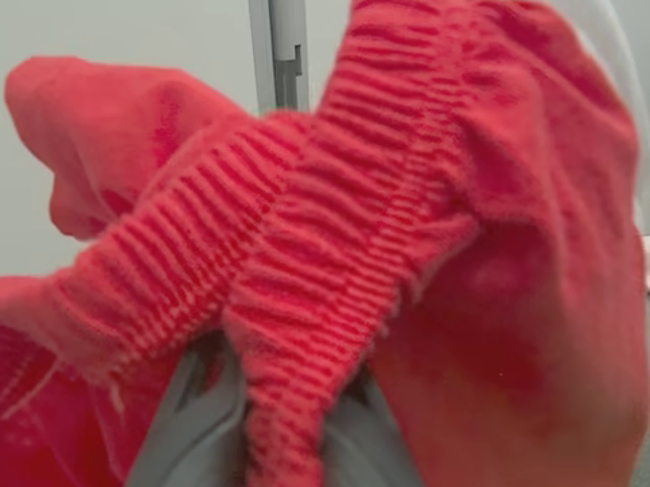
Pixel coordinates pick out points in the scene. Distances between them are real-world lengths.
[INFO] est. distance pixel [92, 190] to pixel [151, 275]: 4.1 centimeters
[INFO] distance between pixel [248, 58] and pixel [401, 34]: 66.1 centimeters
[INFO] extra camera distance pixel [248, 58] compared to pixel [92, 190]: 59.9 centimeters
